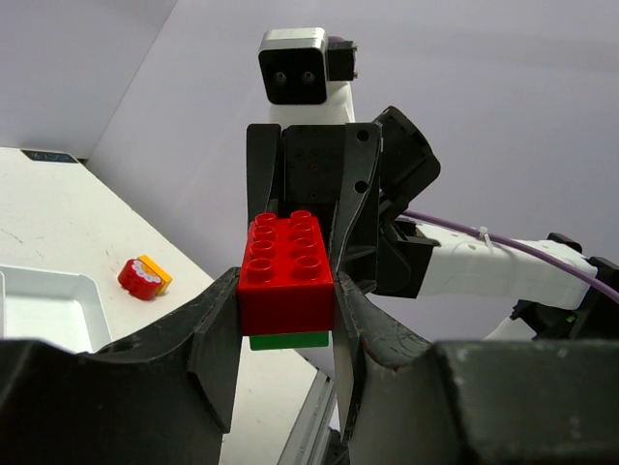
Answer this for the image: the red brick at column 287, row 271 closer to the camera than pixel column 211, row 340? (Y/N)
N

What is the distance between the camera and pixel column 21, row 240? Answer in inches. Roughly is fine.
21 inches

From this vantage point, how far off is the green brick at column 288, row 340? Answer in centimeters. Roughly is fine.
13 centimeters

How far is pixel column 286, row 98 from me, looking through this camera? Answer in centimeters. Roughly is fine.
25 centimeters

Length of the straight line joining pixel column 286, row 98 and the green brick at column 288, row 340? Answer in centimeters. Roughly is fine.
17 centimeters

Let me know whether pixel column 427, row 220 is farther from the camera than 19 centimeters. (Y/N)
Y

